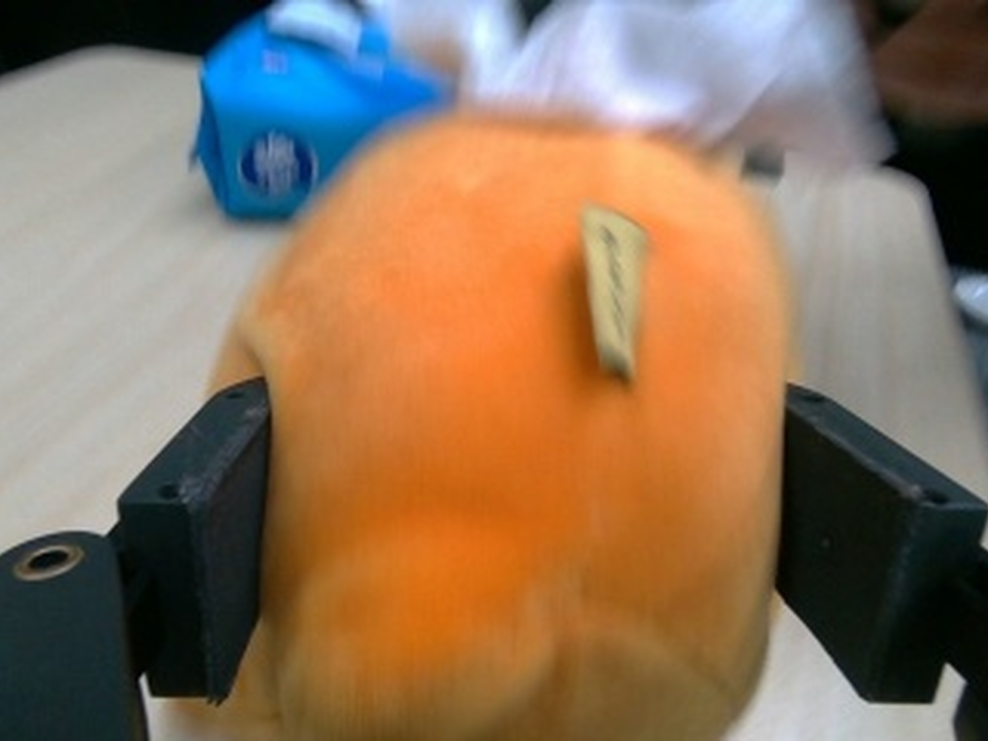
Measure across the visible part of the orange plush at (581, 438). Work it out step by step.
Actual span ≈ 6.0 cm
Opposite edges: (274, 417), (779, 452)
Span in pixels = sqrt((779 - 274)^2 + (452 - 417)^2) = 506 px
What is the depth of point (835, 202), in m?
0.35
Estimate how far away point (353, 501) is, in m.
0.07
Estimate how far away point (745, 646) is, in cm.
7.5
